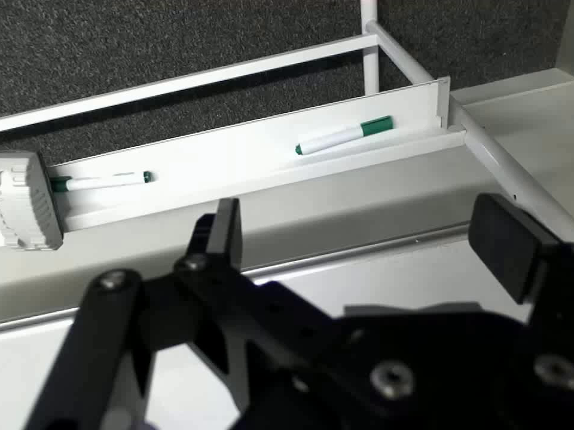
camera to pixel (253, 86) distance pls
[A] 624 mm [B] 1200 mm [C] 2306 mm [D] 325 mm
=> B
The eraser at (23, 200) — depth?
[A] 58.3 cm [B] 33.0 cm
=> A
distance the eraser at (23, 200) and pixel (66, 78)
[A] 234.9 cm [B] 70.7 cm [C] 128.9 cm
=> B
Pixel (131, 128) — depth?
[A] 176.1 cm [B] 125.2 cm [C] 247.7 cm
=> B
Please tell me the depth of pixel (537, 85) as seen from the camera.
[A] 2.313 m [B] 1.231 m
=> B
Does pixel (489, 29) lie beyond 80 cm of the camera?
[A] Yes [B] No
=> A
